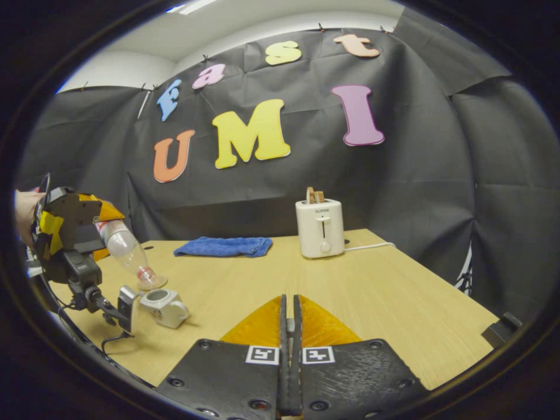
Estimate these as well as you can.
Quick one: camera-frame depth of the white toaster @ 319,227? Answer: 48.9 centimetres
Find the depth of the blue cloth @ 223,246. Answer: 65.8 centimetres
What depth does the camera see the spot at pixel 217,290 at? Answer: 35.8 centimetres
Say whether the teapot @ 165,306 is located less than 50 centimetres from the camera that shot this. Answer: yes
